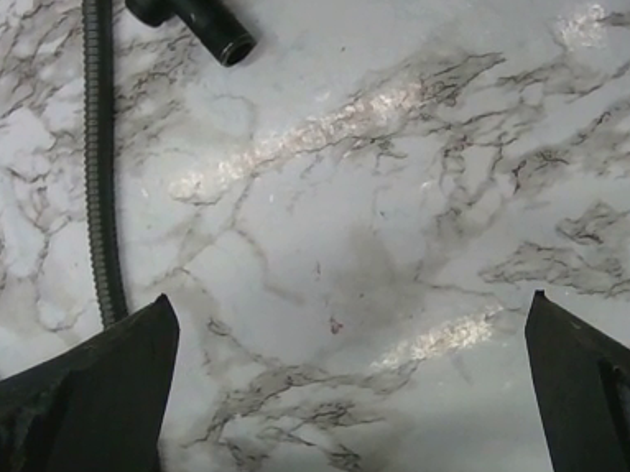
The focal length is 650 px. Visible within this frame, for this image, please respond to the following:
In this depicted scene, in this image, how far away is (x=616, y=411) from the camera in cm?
9.0

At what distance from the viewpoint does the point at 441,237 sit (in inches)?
11.96

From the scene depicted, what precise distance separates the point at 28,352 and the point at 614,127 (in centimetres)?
35.9

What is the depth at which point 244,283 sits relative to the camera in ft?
1.144

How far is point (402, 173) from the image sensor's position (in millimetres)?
305

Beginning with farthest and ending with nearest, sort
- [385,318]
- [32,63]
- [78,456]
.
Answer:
[32,63] > [385,318] > [78,456]

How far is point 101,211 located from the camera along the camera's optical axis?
365 millimetres

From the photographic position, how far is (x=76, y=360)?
11.3 centimetres

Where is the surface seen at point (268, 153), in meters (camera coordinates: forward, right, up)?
(0.330, -0.022, 0.041)

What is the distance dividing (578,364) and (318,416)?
0.255 m

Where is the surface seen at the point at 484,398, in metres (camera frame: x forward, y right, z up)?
(0.310, 0.083, -0.080)

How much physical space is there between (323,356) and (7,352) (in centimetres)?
21.3

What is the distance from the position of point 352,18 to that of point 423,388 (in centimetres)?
18.3

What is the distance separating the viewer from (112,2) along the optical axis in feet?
1.141

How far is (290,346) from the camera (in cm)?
34.5

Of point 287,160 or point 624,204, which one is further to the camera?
point 287,160

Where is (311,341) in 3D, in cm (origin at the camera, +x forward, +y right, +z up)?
(34.0, -0.1, -5.5)

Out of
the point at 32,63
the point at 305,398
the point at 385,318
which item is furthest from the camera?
the point at 32,63

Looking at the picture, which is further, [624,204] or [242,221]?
[242,221]

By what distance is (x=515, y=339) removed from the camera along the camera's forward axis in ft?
0.980

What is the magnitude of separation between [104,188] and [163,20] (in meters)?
0.097

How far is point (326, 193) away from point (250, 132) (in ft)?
0.165
